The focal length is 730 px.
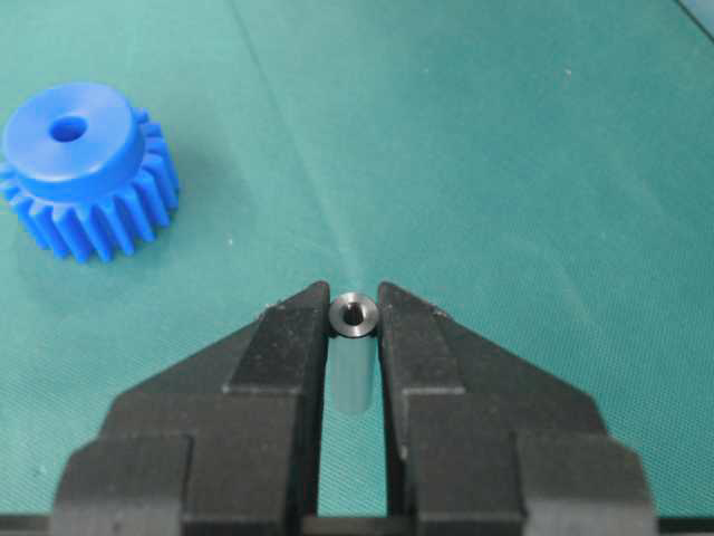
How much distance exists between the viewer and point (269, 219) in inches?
11.85

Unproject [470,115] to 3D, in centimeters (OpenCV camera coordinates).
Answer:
(5.4, -7.4, 33.2)

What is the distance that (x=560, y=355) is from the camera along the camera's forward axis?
0.265 metres

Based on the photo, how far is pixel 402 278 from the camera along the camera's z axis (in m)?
0.284

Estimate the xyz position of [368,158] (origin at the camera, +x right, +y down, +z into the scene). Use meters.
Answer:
(0.007, -0.053, 0.319)

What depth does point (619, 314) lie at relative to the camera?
0.901 feet

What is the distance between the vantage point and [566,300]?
27.8 centimetres

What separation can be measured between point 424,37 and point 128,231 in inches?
6.95

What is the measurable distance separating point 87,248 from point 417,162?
0.466ft

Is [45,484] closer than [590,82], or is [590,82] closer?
[45,484]

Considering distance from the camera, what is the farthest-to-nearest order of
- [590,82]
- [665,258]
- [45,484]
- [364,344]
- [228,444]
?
[590,82] > [665,258] > [45,484] > [364,344] > [228,444]

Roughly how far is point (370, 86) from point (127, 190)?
0.427 feet

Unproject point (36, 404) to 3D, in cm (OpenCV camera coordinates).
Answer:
(-11.3, 4.5, 25.8)

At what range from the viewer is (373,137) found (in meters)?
0.325

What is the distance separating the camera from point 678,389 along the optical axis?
0.847 ft

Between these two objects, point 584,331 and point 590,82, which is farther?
point 590,82

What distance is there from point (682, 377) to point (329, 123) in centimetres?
18.1

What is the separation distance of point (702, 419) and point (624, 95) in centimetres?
15.9

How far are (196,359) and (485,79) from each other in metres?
0.274

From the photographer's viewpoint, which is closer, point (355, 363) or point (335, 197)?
point (355, 363)

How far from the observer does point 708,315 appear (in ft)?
0.900

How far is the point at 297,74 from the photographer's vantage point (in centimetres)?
34.7

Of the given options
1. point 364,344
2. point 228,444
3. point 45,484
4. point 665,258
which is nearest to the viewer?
point 228,444
